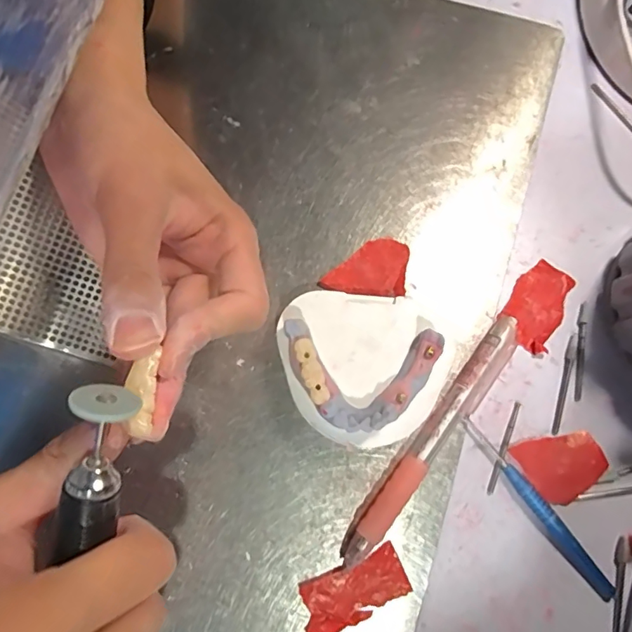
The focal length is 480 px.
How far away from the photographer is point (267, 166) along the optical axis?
0.251 meters

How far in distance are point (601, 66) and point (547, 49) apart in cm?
3.0

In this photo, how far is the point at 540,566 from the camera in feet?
0.719

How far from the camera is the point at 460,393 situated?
0.220m

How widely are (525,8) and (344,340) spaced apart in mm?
219

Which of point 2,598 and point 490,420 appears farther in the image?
point 490,420

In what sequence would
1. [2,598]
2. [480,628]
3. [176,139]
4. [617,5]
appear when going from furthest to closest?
[617,5] → [480,628] → [176,139] → [2,598]

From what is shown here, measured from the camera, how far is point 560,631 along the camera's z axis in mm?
215

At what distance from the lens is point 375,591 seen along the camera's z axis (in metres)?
0.214

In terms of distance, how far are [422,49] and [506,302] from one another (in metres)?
0.146

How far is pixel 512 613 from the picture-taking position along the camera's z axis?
0.216 m

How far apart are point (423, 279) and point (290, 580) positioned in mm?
153

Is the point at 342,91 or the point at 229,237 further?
the point at 342,91

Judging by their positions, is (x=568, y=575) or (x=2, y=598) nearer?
(x=2, y=598)

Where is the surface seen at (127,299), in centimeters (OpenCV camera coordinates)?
(-6.2, -0.5, 16.0)

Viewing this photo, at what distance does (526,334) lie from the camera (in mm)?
238

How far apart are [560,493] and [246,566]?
14.6 cm

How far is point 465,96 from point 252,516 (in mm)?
240

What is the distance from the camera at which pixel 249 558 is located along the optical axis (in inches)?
8.54

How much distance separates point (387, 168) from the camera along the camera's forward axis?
0.251 meters

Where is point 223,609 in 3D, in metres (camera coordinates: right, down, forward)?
(-0.041, 0.130, 0.213)

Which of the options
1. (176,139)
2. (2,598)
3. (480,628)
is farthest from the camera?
(480,628)

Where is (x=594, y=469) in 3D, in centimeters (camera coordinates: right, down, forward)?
(12.8, 7.1, 22.3)
